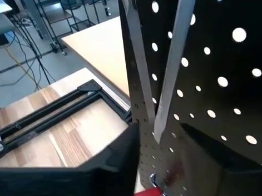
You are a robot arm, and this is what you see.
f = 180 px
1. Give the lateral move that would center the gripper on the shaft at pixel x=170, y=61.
0.005 m right
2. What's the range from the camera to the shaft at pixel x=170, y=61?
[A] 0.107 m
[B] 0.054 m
[A]
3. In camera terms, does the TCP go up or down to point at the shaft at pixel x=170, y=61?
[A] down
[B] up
[B]
